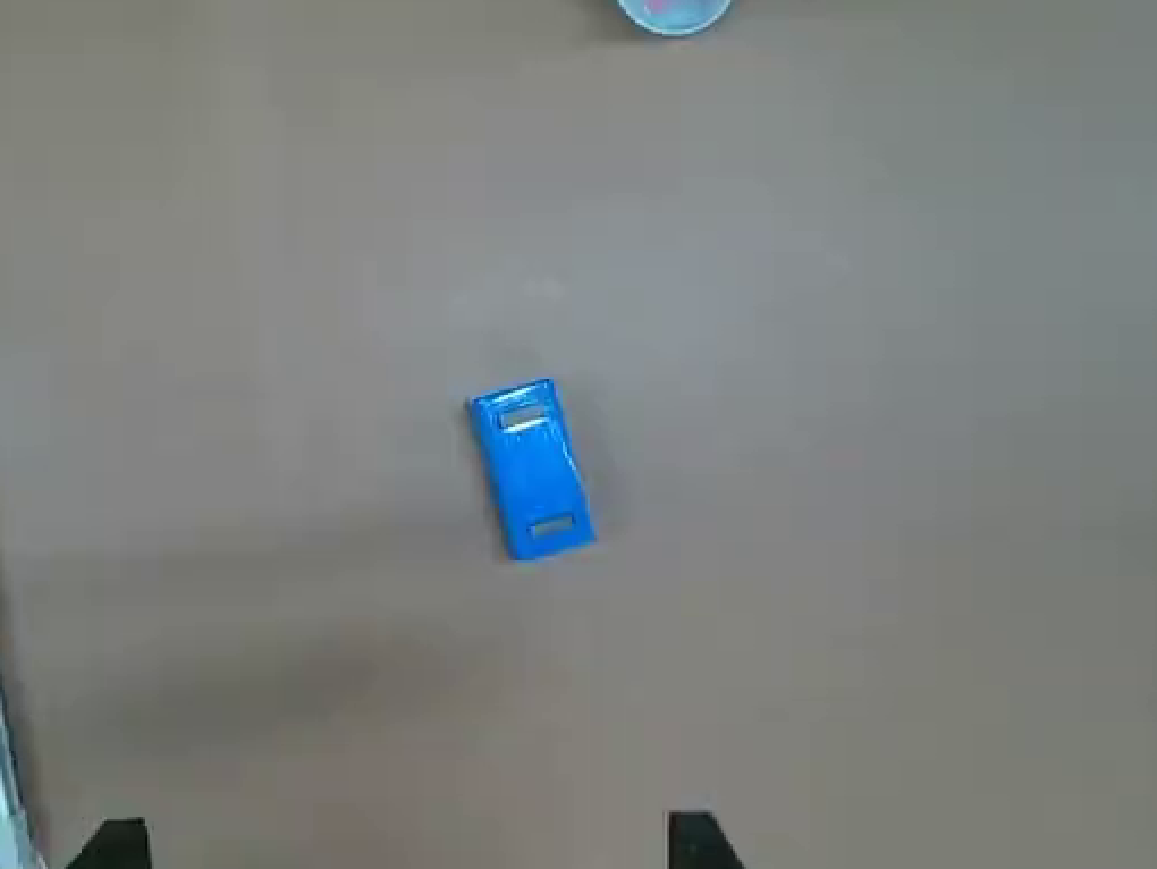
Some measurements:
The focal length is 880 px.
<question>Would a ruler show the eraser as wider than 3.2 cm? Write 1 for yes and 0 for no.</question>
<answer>1</answer>
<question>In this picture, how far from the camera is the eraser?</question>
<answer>Close to 55.0 cm.</answer>
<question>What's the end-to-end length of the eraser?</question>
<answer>Around 10.8 cm, longest side.</answer>
